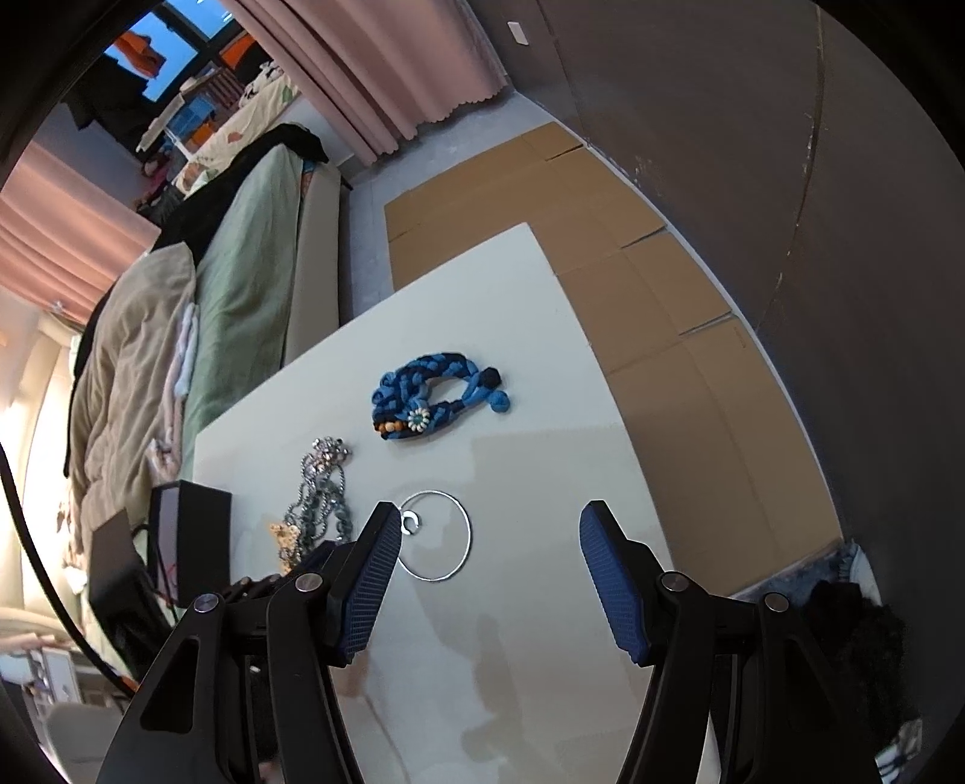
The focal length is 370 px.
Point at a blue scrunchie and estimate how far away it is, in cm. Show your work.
Location: (403, 412)
Opposite edges: (424, 355), (445, 426)
Size in pixels = √((445 − 424)² + (426 − 355)²) = 74 px
True size ≈ 4.4 cm
Depth = focal length × true size ÷ size in pixels = 370 × 4.4 ÷ 74 = 22.0 cm
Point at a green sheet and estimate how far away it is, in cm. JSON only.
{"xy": [246, 271], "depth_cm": 57.9}
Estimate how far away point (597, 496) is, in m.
0.17
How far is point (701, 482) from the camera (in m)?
0.53
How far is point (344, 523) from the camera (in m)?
0.23
